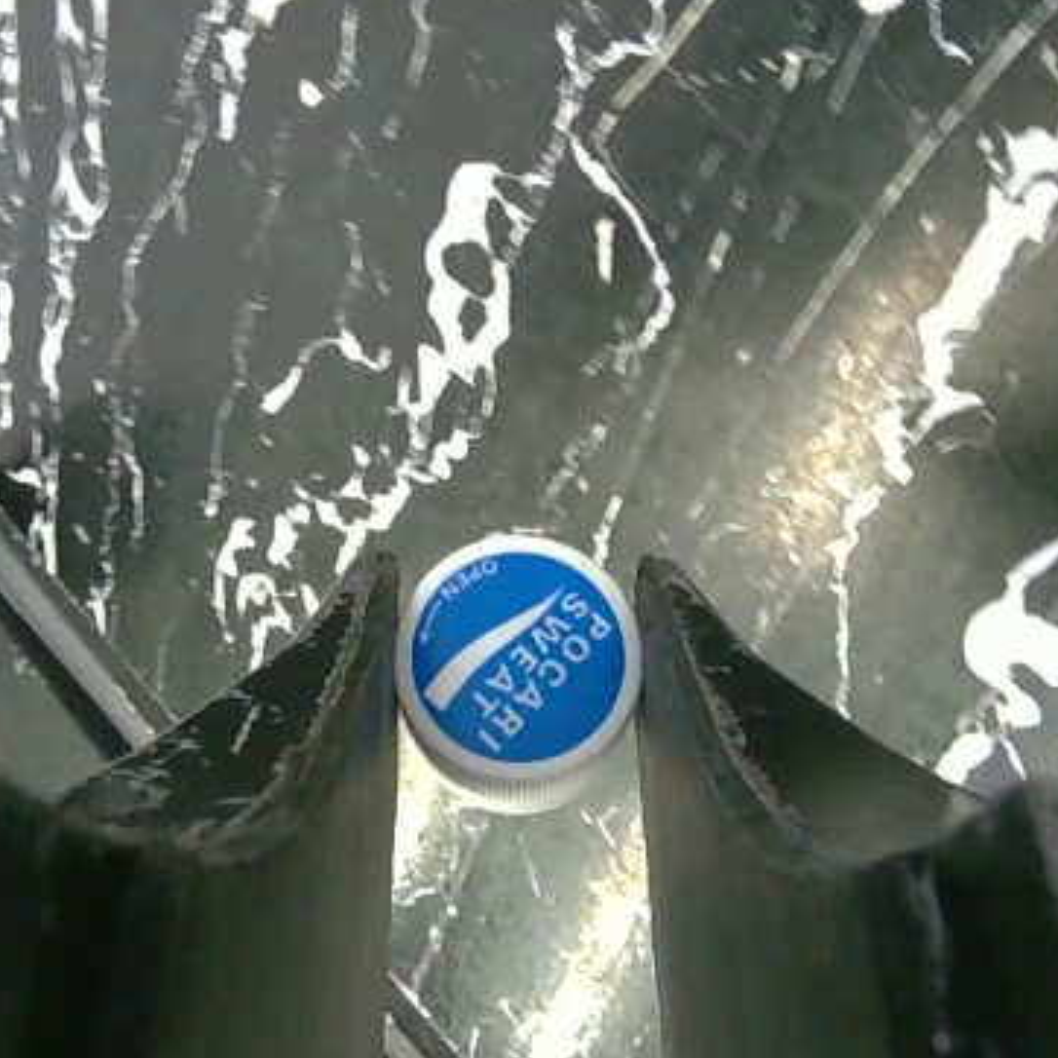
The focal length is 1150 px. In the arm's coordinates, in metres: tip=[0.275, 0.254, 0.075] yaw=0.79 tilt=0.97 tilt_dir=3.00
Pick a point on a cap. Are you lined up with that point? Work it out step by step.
Cap: pixel (515, 650)
Going straight down, the gripper lands at: (781, 512)
Gap right in the image ≈ 0.013 m, after correcting for the viewing angle (in raw pixels, the point is left of the landing spot)
Gap up in the image ≈ -0.001 m
Image right, in the arm's axes = (cos(yaw), sin(yaw)) = (cos(0.79), sin(0.79)) = (0.704, 0.710)
Image up, in the arm's axes = (-sin(yaw), cos(yaw)) = (-0.710, 0.704)
Move = gap right * image right + gap up * image up = 0.013 * (0.704, 0.710) + (-0.001) * (-0.710, 0.704) = (0.010, 0.009) m
Goal = tip + move = (0.275, 0.254) + (0.010, 0.009) = (0.285, 0.263) m
Length of the move = sqrt(0.010^2 + 0.009^2) = 0.013 m
Lined up (within 0.02 m)? 0.013 < 0.02, so yes
